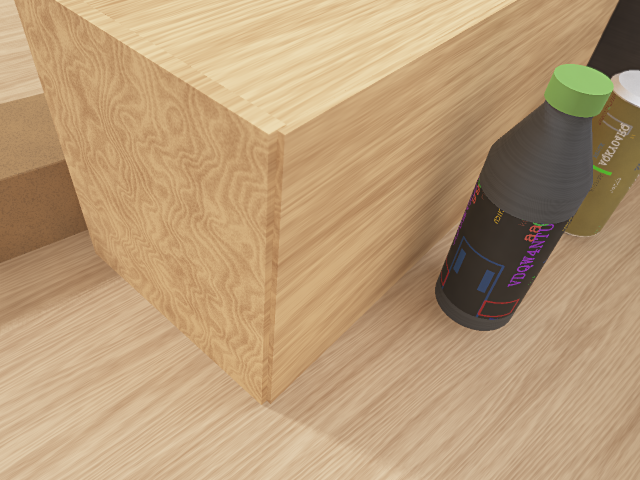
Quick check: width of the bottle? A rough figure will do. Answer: About 6 centimetres.
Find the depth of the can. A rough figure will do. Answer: About 40 centimetres.
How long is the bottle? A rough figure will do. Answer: About 19 centimetres.
